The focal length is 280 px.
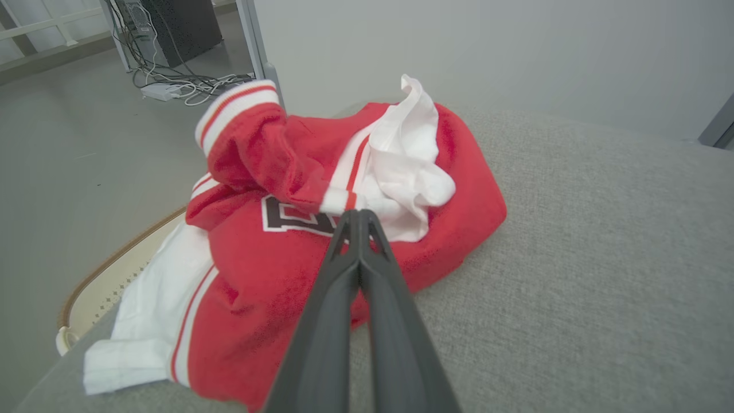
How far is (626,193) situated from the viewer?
0.650 feet

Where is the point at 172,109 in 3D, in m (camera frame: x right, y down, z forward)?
(-0.755, -0.344, 1.068)

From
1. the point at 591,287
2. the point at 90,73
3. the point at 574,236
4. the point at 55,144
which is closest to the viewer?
the point at 591,287

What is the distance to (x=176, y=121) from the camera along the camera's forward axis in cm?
99.5

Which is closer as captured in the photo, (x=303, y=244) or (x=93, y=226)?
(x=303, y=244)

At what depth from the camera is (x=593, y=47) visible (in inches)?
17.70

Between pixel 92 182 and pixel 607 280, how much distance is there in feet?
3.51

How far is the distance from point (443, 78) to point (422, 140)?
501mm

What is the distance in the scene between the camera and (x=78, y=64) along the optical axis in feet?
5.07

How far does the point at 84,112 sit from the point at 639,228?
5.418 feet

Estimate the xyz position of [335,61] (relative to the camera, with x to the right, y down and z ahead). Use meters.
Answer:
(-0.074, -0.334, 0.684)

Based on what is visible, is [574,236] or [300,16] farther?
[300,16]

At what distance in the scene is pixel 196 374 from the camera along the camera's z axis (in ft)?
0.38

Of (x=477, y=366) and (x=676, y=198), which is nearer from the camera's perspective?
(x=477, y=366)

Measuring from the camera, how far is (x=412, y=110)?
0.16 m

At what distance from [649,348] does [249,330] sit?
183mm

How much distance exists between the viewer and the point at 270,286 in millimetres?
119

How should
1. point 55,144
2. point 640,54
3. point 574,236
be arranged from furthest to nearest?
point 55,144, point 640,54, point 574,236

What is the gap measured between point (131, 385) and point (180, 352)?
3.9 cm

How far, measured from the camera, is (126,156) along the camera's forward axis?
0.83m

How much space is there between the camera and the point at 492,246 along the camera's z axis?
0.559 ft

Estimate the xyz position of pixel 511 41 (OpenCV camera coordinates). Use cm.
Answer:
(26.5, -28.4, 49.9)

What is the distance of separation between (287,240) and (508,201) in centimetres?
15.5
